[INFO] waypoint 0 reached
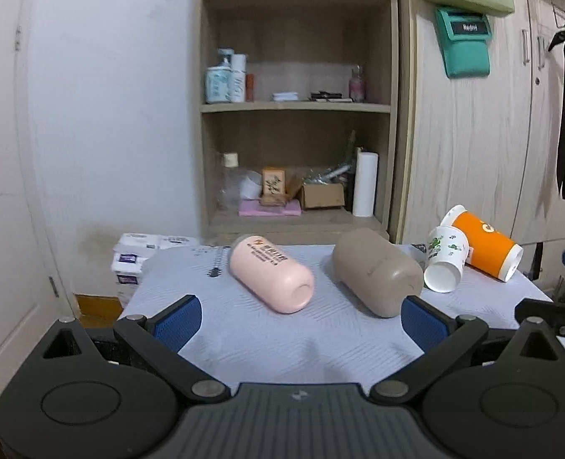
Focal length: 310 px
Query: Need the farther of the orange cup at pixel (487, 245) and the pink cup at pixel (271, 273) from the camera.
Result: Farther: the orange cup
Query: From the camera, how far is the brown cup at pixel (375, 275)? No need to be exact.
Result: It's 321 millimeters away.
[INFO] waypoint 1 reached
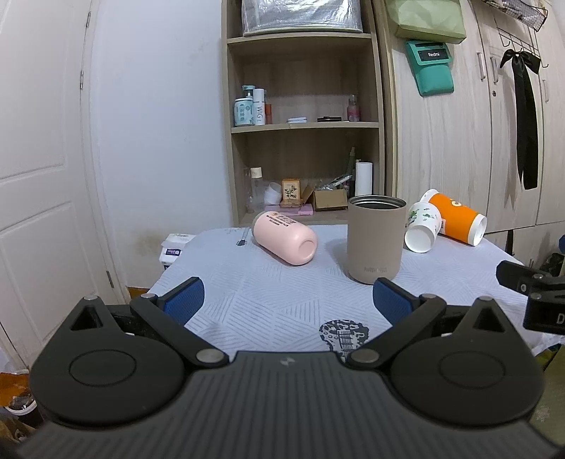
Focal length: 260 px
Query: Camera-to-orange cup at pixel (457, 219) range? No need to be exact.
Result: Looks like 418 millimeters.
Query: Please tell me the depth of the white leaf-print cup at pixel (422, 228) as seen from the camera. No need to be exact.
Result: Around 389 millimeters.
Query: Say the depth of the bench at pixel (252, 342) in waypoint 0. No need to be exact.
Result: The camera is 309 millimeters from the bench at pixel (252, 342) in waypoint 0.
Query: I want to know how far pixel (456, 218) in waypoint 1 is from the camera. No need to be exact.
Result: I'd estimate 422 millimeters.
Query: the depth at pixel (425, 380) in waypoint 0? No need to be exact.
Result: Roughly 60 millimeters.
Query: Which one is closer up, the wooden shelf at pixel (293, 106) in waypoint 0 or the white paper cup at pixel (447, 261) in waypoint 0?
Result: The white paper cup, by the look of it.
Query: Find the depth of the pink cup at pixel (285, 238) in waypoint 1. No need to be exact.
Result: It's 378 millimeters away.
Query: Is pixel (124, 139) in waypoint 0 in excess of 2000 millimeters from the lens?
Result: no
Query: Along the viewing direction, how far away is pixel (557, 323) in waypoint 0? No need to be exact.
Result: Somewhere near 113 millimeters.
